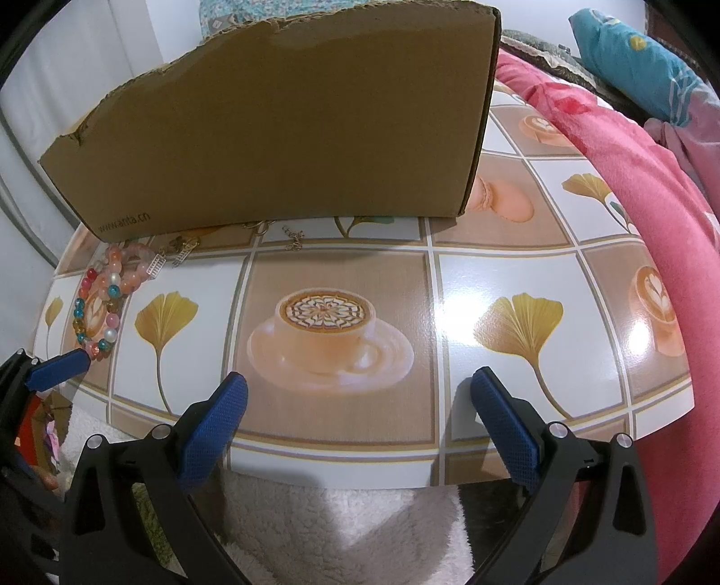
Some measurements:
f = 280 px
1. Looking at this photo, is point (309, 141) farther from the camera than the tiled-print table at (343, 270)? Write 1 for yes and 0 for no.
0
